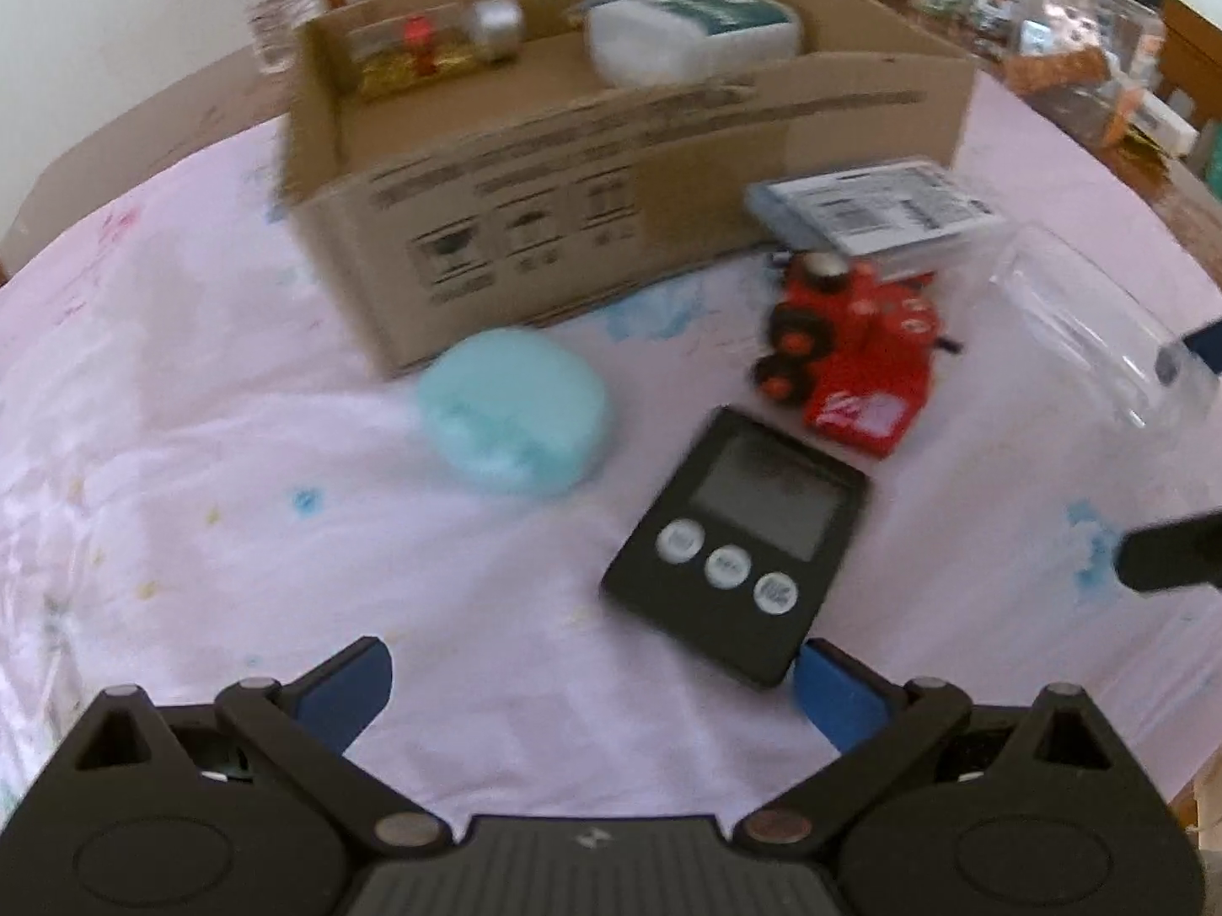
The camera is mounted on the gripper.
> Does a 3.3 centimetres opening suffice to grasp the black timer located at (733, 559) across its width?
no
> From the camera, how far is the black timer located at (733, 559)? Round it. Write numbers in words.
fifteen centimetres
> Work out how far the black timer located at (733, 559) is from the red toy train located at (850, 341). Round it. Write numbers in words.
six centimetres
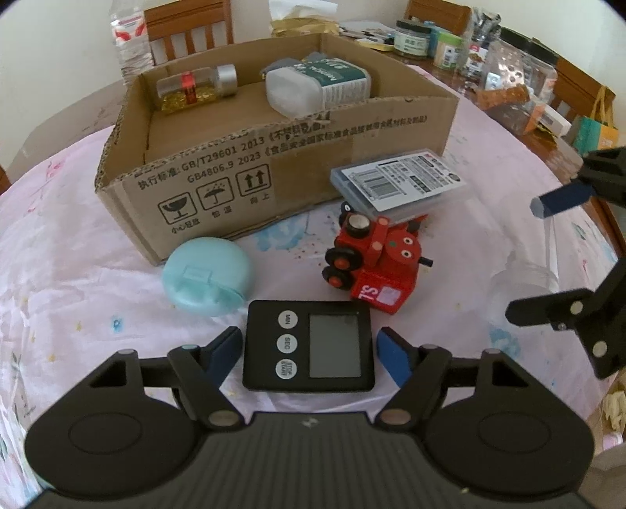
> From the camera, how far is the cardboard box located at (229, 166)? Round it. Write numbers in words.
fifteen centimetres
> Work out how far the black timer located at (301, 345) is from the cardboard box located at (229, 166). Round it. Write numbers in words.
ten centimetres
